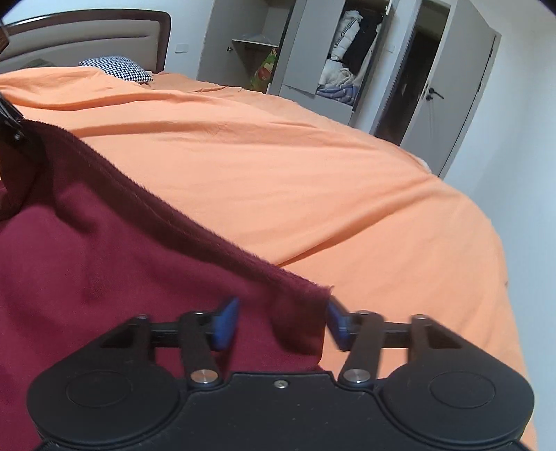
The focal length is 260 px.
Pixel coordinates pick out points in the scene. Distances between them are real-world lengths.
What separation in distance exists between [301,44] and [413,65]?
1.197 metres

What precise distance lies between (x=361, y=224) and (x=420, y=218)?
0.117 metres

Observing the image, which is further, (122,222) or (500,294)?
(500,294)

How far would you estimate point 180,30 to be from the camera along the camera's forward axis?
1.842 metres

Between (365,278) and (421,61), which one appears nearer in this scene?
(365,278)

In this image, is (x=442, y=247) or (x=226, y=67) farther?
(x=226, y=67)

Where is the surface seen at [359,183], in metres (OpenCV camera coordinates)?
(0.117, -0.091, 0.391)

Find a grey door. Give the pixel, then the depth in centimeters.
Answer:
(444, 97), 161.3 centimeters

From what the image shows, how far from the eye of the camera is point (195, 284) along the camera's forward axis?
0.147 metres

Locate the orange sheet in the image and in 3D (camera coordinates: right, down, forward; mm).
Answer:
[312, 156], at (49, -148, 438)

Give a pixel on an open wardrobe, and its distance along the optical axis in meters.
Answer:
(343, 58), 2.221 meters

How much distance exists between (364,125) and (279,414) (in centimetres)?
278.0

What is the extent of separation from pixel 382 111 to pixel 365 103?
194 millimetres

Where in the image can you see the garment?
[104, 260]

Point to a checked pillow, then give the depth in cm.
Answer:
(116, 69), 112.0 cm

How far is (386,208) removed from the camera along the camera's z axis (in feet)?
1.106

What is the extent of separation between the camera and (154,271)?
149 mm

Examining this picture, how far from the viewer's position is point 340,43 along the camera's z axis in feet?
6.956

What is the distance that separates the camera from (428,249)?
29.0 centimetres

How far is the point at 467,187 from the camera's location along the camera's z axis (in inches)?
85.68

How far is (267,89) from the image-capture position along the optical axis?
7.663 ft

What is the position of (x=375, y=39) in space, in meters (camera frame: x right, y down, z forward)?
(0.908, -2.010, 1.902)
